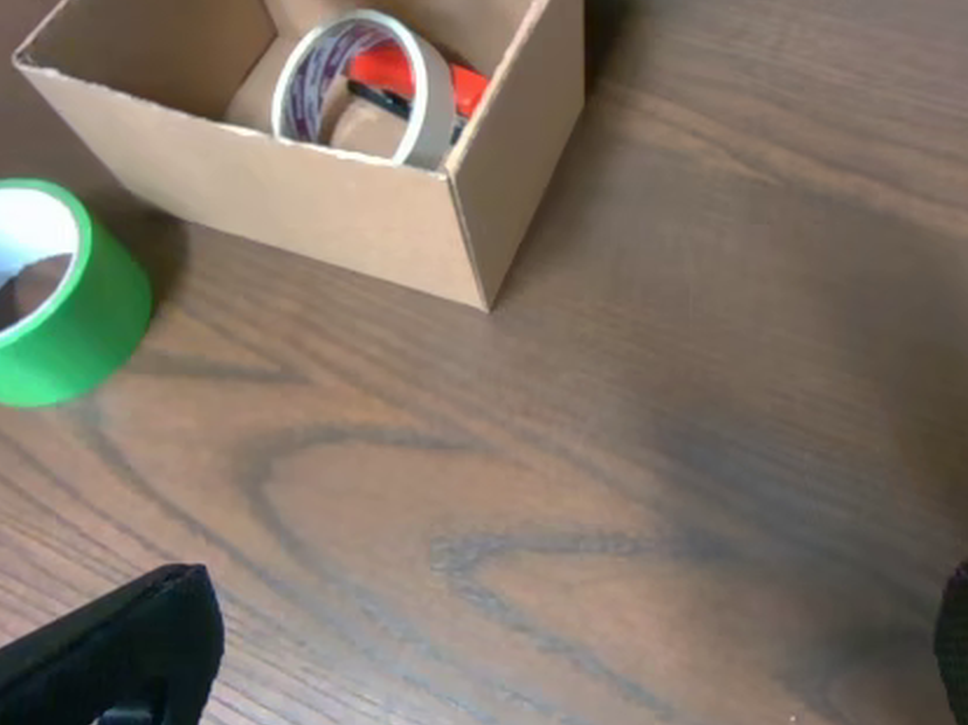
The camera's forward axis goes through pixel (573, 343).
Question: Position of the green tape roll w.r.t. the fingertips, camera axes x forward, y left, z up, in inches.
Answer: (9.8, 10.1, 3.6)

